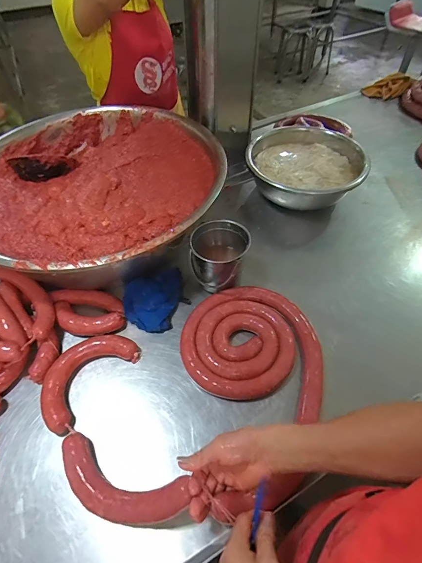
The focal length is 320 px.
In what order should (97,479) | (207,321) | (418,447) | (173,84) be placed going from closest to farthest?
(418,447) → (97,479) → (207,321) → (173,84)

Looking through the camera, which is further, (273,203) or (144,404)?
(273,203)

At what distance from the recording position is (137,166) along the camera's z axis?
841 mm

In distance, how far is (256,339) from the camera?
66.4 centimetres

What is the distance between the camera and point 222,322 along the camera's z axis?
68.3 centimetres

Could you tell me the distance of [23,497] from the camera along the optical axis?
0.528 metres

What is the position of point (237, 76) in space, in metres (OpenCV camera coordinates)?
(0.069, -0.525, 0.822)

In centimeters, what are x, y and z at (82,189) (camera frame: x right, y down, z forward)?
(-30.7, -22.1, 76.8)

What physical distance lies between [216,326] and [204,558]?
0.373 meters

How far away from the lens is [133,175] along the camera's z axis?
817 millimetres

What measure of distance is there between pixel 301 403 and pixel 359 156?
0.737m

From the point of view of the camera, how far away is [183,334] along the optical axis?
68.6 centimetres

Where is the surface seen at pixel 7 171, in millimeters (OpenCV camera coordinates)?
(-537, -290, 844)

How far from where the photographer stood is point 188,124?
35.93 inches

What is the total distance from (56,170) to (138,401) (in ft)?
2.026

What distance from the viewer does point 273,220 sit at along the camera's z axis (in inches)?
36.37

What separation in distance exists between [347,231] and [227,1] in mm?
607

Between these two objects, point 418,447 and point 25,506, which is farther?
point 25,506

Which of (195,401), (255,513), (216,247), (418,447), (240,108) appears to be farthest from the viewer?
(240,108)

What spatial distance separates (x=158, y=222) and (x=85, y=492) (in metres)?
0.506

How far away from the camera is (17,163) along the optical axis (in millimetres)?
795

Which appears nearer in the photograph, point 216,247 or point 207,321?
point 207,321

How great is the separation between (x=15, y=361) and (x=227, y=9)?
34.26 inches
